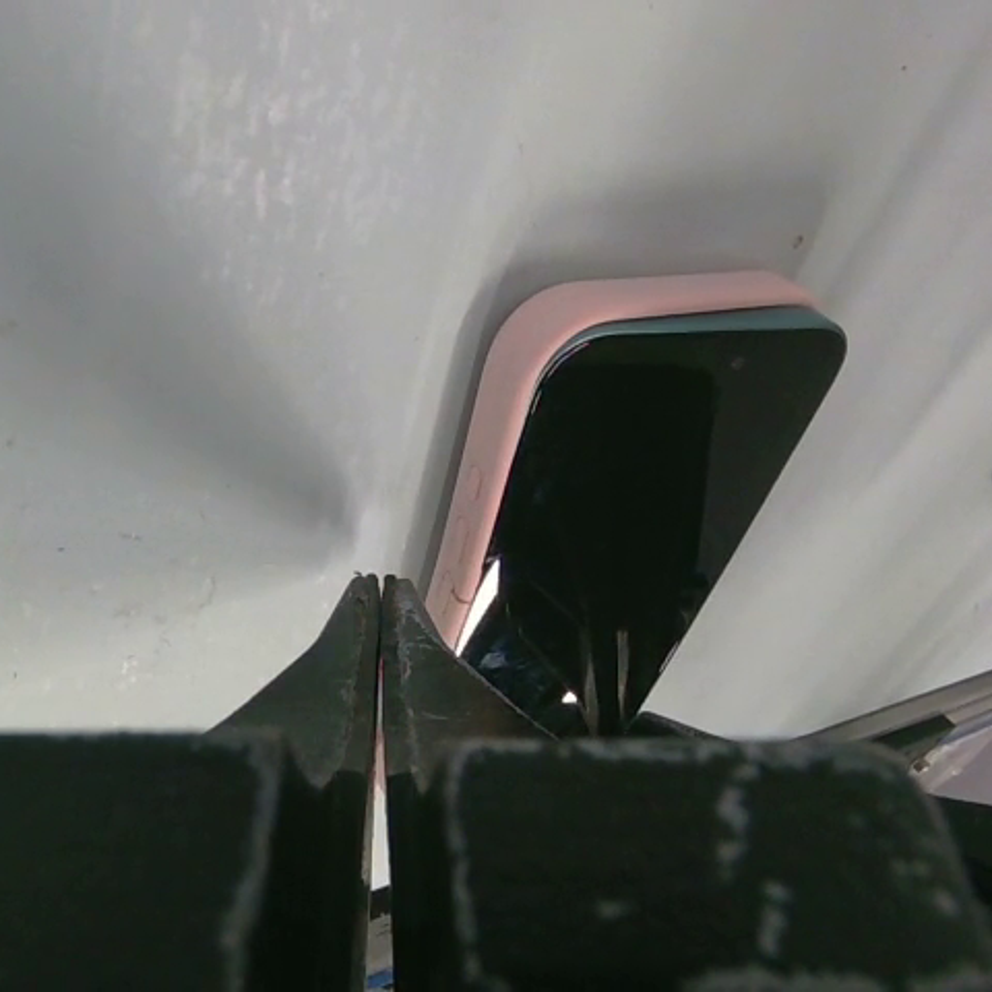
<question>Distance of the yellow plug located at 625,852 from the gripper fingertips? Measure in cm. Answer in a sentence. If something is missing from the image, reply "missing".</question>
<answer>missing</answer>
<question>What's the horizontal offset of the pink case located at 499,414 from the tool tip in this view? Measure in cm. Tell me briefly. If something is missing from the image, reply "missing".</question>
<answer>Looks like 2.0 cm to the right.</answer>
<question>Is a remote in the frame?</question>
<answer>nope</answer>
